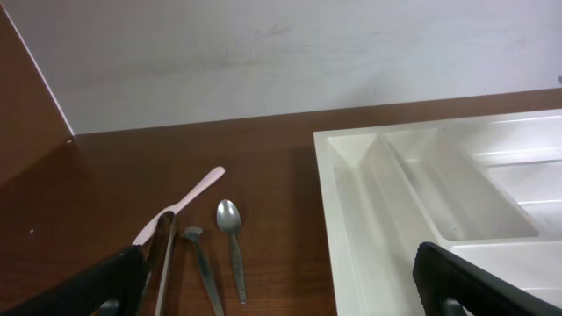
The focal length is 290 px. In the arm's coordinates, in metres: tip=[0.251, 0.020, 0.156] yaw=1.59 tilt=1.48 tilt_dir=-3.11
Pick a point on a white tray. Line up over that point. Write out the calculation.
White tray: pixel (450, 183)
Where the gripper would land: below the picture
Gap right in the picture ≈ 0.196 m
Gap up in the picture ≈ 0.229 m
Picture right, in the arm's axes = (cos(yaw), sin(yaw)) = (cos(1.59), sin(1.59)) = (-0.019, 1.000)
Picture up, in the arm's axes = (-sin(yaw), cos(yaw)) = (-1.000, -0.019)
Move = gap right × picture right + gap up × picture up = 0.196 × (-0.019, 1.000) + 0.229 × (-1.000, -0.019) = (-0.233, 0.192) m
New position = tip + move = (0.251, 0.020) + (-0.233, 0.192) = (0.018, 0.212) m
Distance to move = √((-0.233)² + 0.192²) = 0.302 m
Lined up before moving (within 0.02 m)? 0.302 ≥ 0.02, so no
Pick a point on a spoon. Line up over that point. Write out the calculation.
Spoon: pixel (226, 211)
Where the gripper would land: below the picture
Gap right in the picture ≈ -0.080 m
Gap up in the picture ≈ 0.188 m
Picture right, in the arm's axes = (cos(yaw), sin(yaw)) = (cos(1.59), sin(1.59)) = (-0.019, 1.000)
Picture up, in the arm's axes = (-sin(yaw), cos(yaw)) = (-1.000, -0.019)
Move = gap right × picture right + gap up × picture up = -0.080 × (-0.019, 1.000) + 0.188 × (-1.000, -0.019) = (-0.186, -0.084) m
New position = tip + move = (0.251, 0.020) + (-0.186, -0.084) = (0.065, -0.064) m
Distance to move = √((-0.186)² + (-0.084)²) = 0.204 m
Lined up before moving (within 0.02 m)? 0.204 ≥ 0.02, so no
